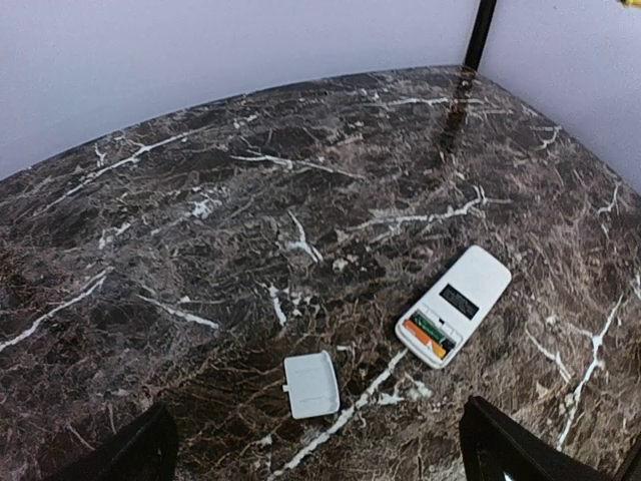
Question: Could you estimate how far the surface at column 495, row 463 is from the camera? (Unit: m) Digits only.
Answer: 0.07

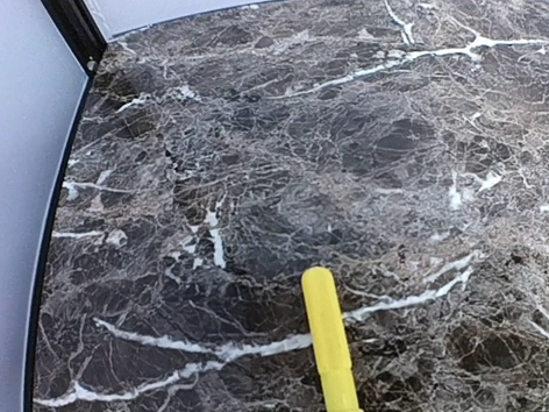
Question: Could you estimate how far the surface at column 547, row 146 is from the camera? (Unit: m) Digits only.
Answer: 0.24

